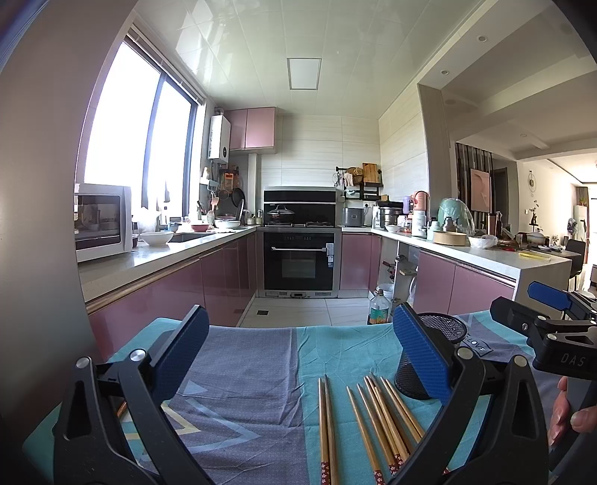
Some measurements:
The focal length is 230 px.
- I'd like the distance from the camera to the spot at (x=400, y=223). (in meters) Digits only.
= 1.89
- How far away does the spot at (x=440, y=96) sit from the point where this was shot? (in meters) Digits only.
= 1.50
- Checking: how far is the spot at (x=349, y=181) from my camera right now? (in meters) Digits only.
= 2.73
